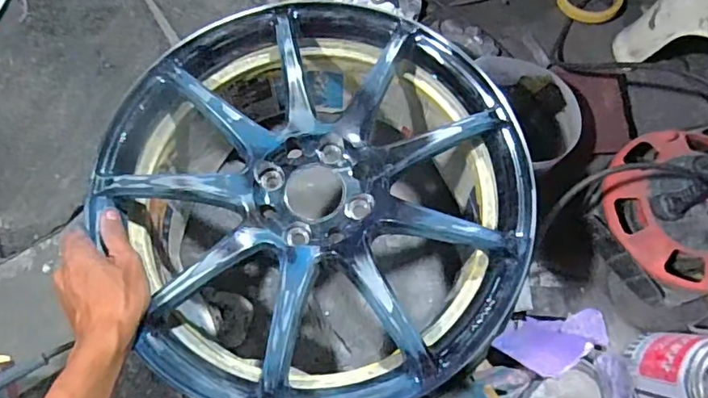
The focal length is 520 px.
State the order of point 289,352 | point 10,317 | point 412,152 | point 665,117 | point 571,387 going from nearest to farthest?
point 289,352
point 412,152
point 571,387
point 10,317
point 665,117

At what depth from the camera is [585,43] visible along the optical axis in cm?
77.7

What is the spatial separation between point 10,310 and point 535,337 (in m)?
0.667

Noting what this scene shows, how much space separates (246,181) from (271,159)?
3.6 cm

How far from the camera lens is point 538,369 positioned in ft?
2.019

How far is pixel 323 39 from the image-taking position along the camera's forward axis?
607 millimetres

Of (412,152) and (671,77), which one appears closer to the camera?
(412,152)

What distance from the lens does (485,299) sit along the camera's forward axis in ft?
1.622

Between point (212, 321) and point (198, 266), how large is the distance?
0.189 metres

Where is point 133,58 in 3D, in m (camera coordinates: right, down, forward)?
(-0.329, -0.211, 0.778)

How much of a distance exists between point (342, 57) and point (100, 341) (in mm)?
394

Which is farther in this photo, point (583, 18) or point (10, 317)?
point (583, 18)

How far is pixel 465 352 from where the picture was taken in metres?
0.472

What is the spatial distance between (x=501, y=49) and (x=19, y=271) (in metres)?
0.735

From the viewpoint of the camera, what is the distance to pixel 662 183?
0.624m

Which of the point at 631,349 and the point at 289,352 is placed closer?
the point at 289,352

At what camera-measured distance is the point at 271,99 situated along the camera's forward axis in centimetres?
69.0

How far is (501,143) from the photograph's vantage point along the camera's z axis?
1.771 feet

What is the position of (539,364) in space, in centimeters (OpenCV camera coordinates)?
(21.7, 19.3, 62.0)

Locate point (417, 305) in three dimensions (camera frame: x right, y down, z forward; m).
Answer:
(0.081, 0.135, 0.673)

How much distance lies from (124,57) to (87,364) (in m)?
0.529

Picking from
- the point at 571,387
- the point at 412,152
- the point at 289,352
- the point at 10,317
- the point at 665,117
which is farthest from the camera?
the point at 665,117

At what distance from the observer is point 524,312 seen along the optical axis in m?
0.657
